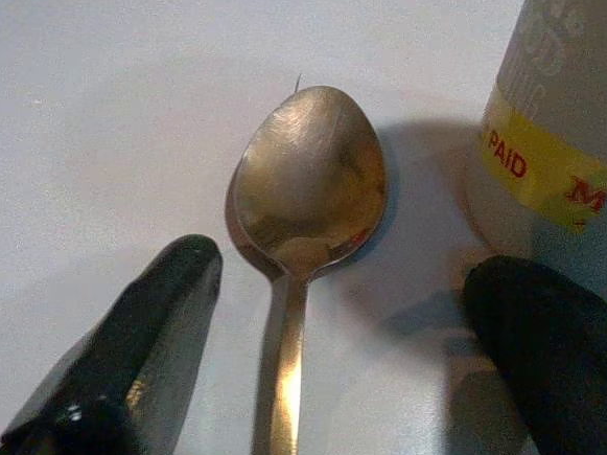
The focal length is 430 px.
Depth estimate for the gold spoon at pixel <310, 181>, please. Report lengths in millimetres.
Approx. 110 millimetres

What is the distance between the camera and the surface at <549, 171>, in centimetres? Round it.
Approx. 8 centimetres

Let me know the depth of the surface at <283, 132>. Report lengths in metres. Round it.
Approx. 0.12 metres

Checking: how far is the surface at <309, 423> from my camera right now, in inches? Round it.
Approx. 3 inches

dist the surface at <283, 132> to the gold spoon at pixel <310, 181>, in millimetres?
Approx. 17 millimetres

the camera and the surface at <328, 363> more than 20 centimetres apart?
No

